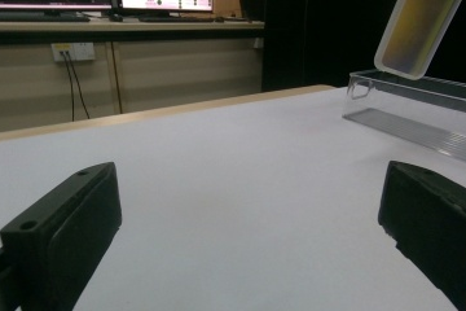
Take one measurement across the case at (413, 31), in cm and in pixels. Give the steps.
Physical span ≈ 5.9 cm
Opposite edges: (389, 19), (437, 44)
Span in pixels = √((437 - 389)² + (44 - 19)²) = 54 px
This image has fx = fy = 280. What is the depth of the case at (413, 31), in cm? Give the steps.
Depth = focal length · physical span / span in pixels = 280 · 5.9 / 54 = 30.6 cm
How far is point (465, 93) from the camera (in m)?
0.401
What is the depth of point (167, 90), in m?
1.648
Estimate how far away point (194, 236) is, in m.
0.224
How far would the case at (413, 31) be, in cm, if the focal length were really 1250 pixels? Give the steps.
Depth = focal length · physical span / span in pixels = 1250 · 5.9 / 54 = 136.6 cm
